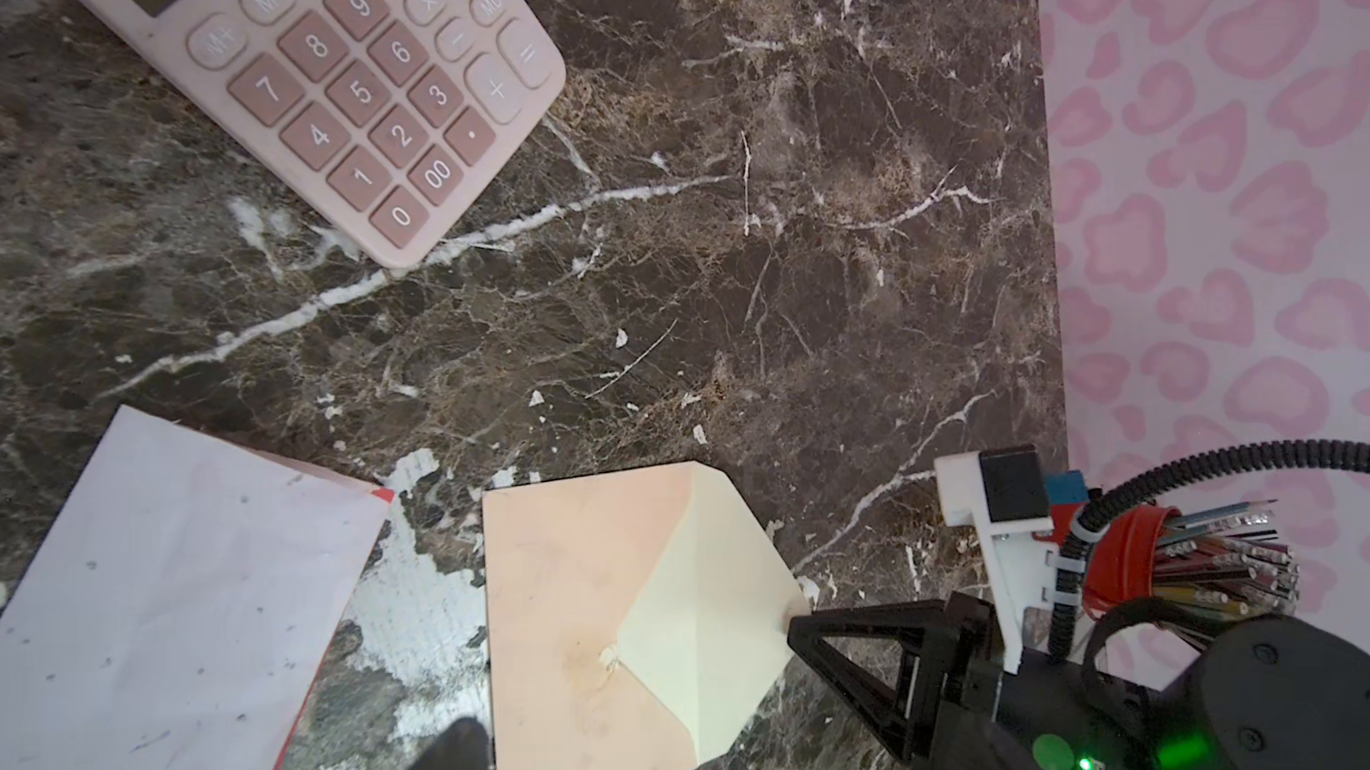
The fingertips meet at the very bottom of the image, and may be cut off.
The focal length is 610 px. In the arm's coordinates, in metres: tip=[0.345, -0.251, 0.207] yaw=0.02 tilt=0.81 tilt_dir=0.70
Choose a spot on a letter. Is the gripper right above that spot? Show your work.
Letter: at (130, 651)
Spot straight below the gripper: (398, 540)
Gap right in the picture ~ -0.078 m
Gap up in the picture ~ -0.021 m
Picture right, in the arm's axes = (cos(yaw), sin(yaw)) = (cos(0.02), sin(0.02)) = (1.000, 0.020)
Picture up, in the arm's axes = (-sin(yaw), cos(yaw)) = (-0.020, 1.000)
Move = gap right * picture right + gap up * picture up = -0.078 * (1.000, 0.020) + (-0.021) * (-0.020, 1.000) = (-0.078, -0.023) m
New position = tip + move = (0.345, -0.251) + (-0.078, -0.023) = (0.267, -0.274) m
Distance to move = sqrt((-0.078)**2 + (-0.023)**2) = 0.081 m
Lined up (within 0.02 m)? 0.081 >= 0.02, so no
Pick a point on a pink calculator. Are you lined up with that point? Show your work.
Pink calculator: at (319, 46)
Spot straight below the gripper: (398, 540)
Gap right in the picture ~ -0.030 m
Gap up in the picture ~ 0.165 m
Picture right, in the arm's axes = (cos(yaw), sin(yaw)) = (cos(0.02), sin(0.02)) = (1.000, 0.020)
Picture up, in the arm's axes = (-sin(yaw), cos(yaw)) = (-0.020, 1.000)
Move = gap right * picture right + gap up * picture up = -0.030 * (1.000, 0.020) + 0.165 * (-0.020, 1.000) = (-0.033, 0.164) m
New position = tip + move = (0.345, -0.251) + (-0.033, 0.164) = (0.312, -0.087) m
Distance to move = sqrt((-0.033)**2 + 0.164**2) = 0.167 m
Lined up (within 0.02 m)? 0.167 >= 0.02, so no
